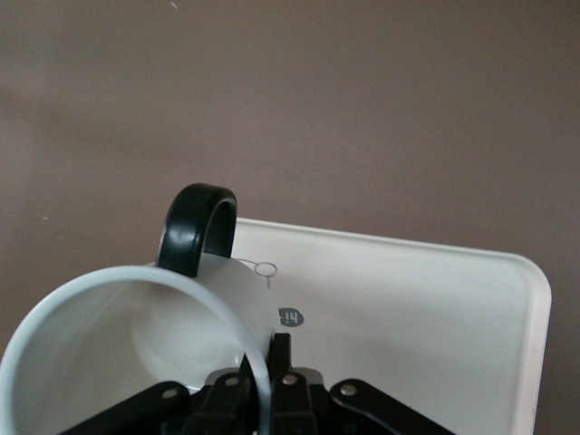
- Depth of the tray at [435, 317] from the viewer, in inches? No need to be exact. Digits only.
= 11
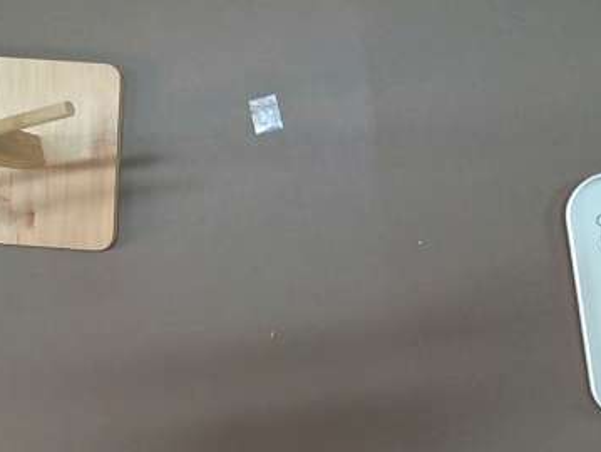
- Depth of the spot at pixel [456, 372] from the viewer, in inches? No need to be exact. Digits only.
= 23
